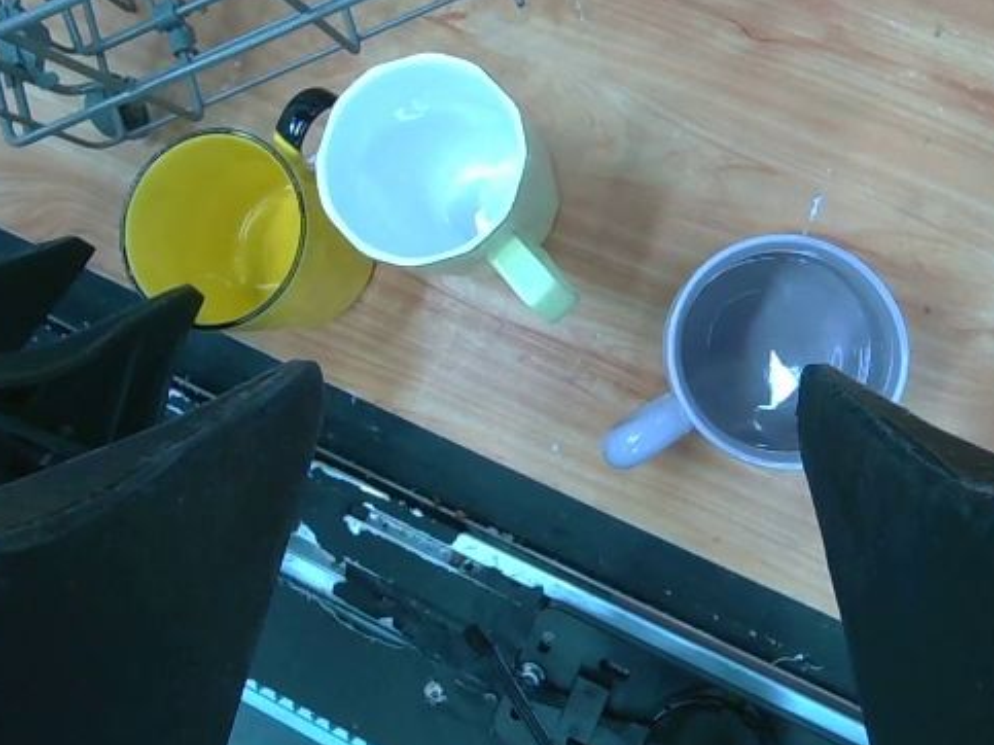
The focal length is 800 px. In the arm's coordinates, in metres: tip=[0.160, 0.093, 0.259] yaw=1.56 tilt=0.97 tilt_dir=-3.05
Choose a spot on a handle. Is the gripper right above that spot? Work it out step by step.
Handle: at (659, 422)
Spot straight below the gripper: (650, 364)
Error right in the image: about 0.008 m
Error up in the image: about -0.022 m
Image right, in the arm's axes = (cos(yaw), sin(yaw)) = (cos(1.56), sin(1.56)) = (0.011, 1.000)
Image up, in the arm's axes = (-sin(yaw), cos(yaw)) = (-1.000, 0.011)
Move = error right * image right + error up * image up = 0.008 * (0.011, 1.000) + (-0.022) * (-1.000, 0.011) = (0.022, 0.008) m
Goal = tip + move = (0.160, 0.093) + (0.022, 0.008) = (0.182, 0.101) m
Length of the move = sqrt(0.022^2 + 0.008^2) = 0.023 m
Lined up (within 0.02 m)? 0.023 >= 0.02, so no
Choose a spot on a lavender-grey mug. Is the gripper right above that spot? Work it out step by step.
Lavender-grey mug: at (776, 305)
Spot straight below the gripper: (650, 364)
Error right in the image: about 0.061 m
Error up in the image: about 0.028 m
Image right, in the arm's axes = (cos(yaw), sin(yaw)) = (cos(1.56), sin(1.56)) = (0.011, 1.000)
Image up, in the arm's axes = (-sin(yaw), cos(yaw)) = (-1.000, 0.011)
Move = error right * image right + error up * image up = 0.061 * (0.011, 1.000) + 0.028 * (-1.000, 0.011) = (-0.027, 0.061) m
Goal = tip + move = (0.160, 0.093) + (-0.027, 0.061) = (0.133, 0.154) m
Length of the move = sqrt((-0.027)^2 + 0.061^2) = 0.067 m
Lined up (within 0.02 m)? 0.067 >= 0.02, so no
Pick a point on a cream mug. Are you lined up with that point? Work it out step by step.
Cream mug: at (435, 169)
Spot straight below the gripper: (650, 364)
Error right in the image: about -0.087 m
Error up in the image: about 0.084 m
Image right, in the arm's axes = (cos(yaw), sin(yaw)) = (cos(1.56), sin(1.56)) = (0.011, 1.000)
Image up, in the arm's axes = (-sin(yaw), cos(yaw)) = (-1.000, 0.011)
Move = error right * image right + error up * image up = -0.087 * (0.011, 1.000) + 0.084 * (-1.000, 0.011) = (-0.085, -0.086) m
Goal = tip + move = (0.160, 0.093) + (-0.085, -0.086) = (0.075, 0.007) m
Length of the move = sqrt((-0.085)^2 + (-0.086)^2) = 0.121 m
Lined up (within 0.02 m)? 0.121 >= 0.02, so no
